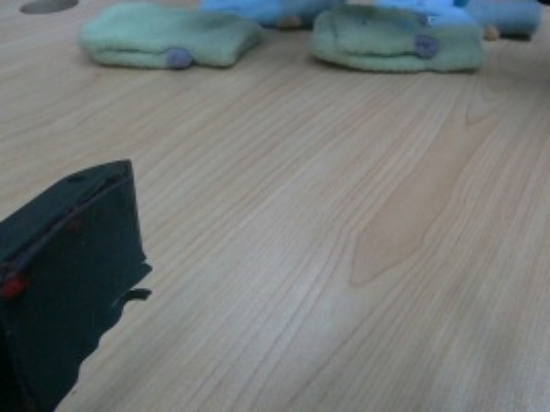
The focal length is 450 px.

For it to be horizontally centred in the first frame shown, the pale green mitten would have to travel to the left.
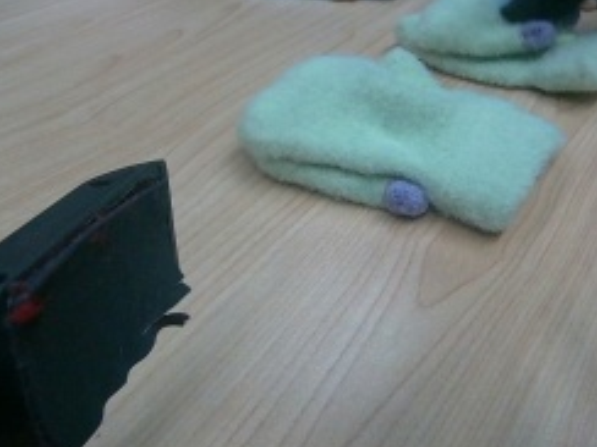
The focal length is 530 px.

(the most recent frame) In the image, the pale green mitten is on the right.
